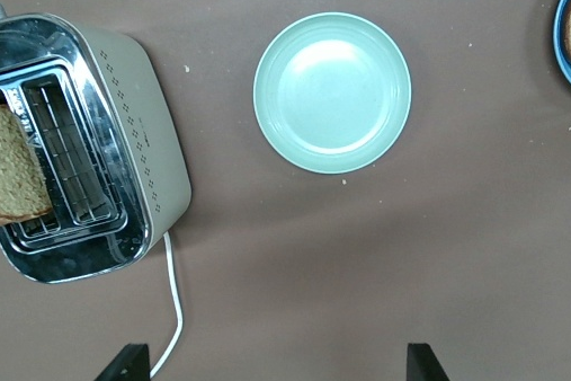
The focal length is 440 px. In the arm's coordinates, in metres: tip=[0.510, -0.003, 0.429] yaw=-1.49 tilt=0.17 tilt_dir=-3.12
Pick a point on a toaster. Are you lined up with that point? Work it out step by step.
Toaster: at (141, 138)
Spot straight below the gripper: (303, 151)
Gap right in the picture ≈ -0.163 m
Gap up in the picture ≈ 0.039 m
Picture right, in the arm's axes = (cos(yaw), sin(yaw)) = (cos(-1.49), sin(-1.49)) = (0.081, -0.997)
Picture up, in the arm's axes = (-sin(yaw), cos(yaw)) = (0.997, 0.081)
Move = gap right * picture right + gap up * picture up = -0.163 * (0.081, -0.997) + 0.039 * (0.997, 0.081) = (0.026, 0.166) m
New position = tip + move = (0.510, -0.003) + (0.026, 0.166) = (0.536, 0.163) m
Distance to move = sqrt(0.026^2 + 0.166^2) = 0.168 m
Lined up (within 0.02 m)? 0.168 >= 0.02, so no
